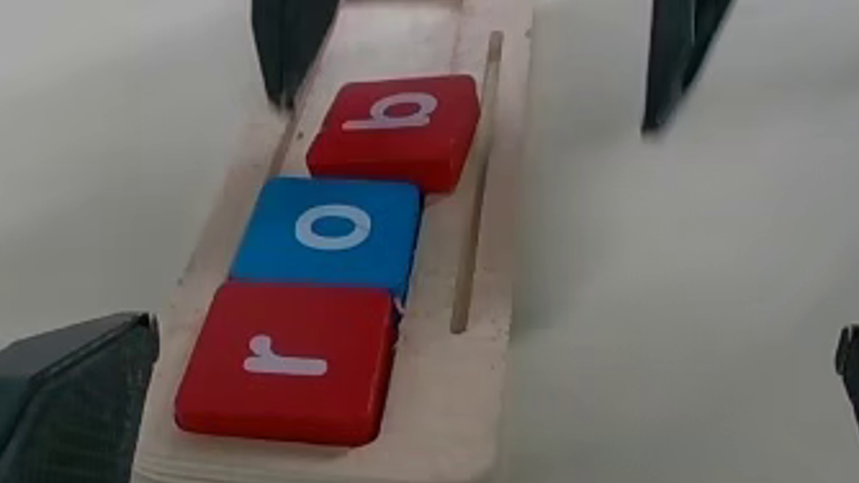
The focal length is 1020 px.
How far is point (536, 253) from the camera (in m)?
0.205
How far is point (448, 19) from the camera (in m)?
0.283
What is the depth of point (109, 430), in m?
0.088
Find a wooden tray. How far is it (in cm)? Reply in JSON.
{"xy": [433, 461], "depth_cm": 16.2}
